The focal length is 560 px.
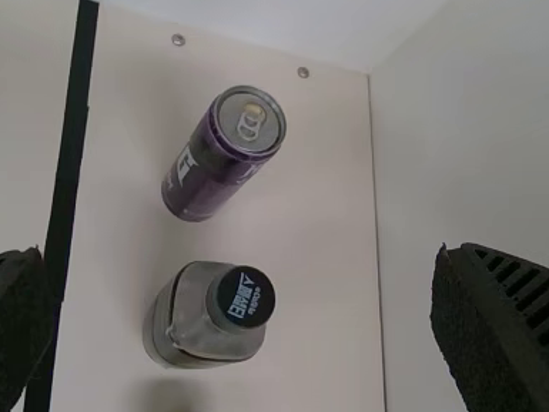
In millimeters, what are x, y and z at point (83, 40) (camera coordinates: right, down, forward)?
(-179, -155, 531)

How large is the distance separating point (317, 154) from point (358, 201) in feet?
0.219

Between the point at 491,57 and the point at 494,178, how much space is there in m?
0.107

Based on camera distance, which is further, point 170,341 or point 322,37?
point 322,37

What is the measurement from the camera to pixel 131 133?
1.709 ft

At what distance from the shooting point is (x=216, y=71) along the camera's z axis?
0.580 metres

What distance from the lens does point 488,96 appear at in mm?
475

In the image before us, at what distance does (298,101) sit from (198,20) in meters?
0.132

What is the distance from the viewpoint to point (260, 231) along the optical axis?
54.0 centimetres

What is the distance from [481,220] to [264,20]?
29.5 cm

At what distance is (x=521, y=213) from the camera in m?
0.423

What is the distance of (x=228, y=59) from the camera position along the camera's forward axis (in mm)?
591

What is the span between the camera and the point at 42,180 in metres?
0.474

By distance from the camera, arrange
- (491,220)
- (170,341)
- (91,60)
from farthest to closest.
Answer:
(91,60), (491,220), (170,341)

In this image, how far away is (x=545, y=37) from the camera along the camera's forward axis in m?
0.427

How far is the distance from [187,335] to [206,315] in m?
0.020

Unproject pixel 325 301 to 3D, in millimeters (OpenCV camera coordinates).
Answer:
(50, 93, 544)

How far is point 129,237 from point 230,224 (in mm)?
95

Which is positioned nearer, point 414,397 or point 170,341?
point 170,341

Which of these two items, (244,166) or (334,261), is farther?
(334,261)

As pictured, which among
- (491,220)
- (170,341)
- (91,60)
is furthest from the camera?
(91,60)

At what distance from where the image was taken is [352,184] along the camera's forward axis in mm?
602

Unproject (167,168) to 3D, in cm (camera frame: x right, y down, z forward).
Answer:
(-9.9, -3.4, 52.3)
